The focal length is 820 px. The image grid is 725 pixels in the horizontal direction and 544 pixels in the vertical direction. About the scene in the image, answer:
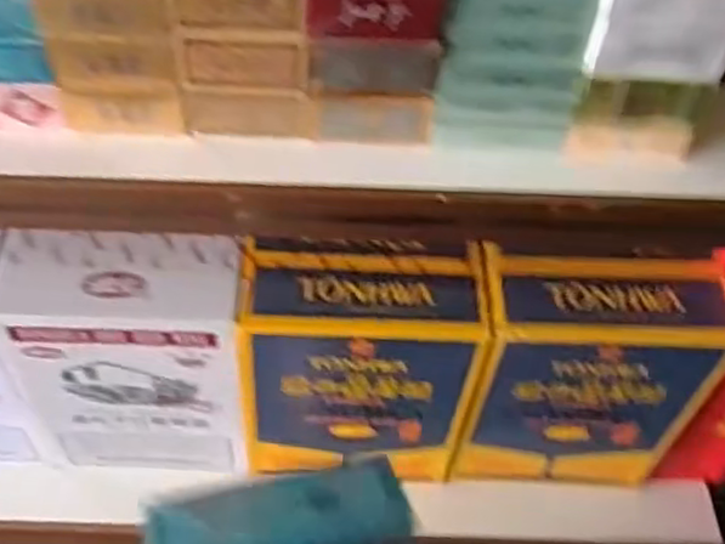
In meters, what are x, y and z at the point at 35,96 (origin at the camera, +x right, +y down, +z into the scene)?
(-0.239, -0.128, 0.588)

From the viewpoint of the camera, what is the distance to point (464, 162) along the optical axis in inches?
24.94

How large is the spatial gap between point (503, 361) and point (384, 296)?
139mm

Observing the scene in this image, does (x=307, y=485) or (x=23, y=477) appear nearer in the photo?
(x=307, y=485)

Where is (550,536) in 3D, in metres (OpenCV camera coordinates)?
(0.245, 0.344, 1.079)

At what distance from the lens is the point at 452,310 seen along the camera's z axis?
78.6 cm

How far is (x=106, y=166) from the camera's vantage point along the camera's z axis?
25.31 inches

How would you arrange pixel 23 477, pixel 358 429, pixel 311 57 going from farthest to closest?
pixel 23 477
pixel 358 429
pixel 311 57

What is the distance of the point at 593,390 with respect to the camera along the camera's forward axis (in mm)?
863

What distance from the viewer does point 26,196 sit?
0.67 metres

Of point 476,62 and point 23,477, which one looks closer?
point 476,62

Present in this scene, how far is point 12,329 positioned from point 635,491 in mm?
766

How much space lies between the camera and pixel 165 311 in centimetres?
77.5

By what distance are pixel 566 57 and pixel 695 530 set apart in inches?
27.83

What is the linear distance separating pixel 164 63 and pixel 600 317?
477 millimetres

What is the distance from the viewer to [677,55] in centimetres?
54.4

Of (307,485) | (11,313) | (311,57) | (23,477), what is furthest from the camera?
(23,477)

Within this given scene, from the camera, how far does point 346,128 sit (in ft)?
2.04

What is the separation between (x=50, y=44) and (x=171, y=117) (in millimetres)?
99

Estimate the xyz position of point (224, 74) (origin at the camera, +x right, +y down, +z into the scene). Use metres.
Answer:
(-0.097, -0.139, 0.570)

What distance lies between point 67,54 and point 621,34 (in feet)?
1.23

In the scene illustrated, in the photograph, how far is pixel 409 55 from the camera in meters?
0.56

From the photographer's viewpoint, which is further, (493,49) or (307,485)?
(493,49)
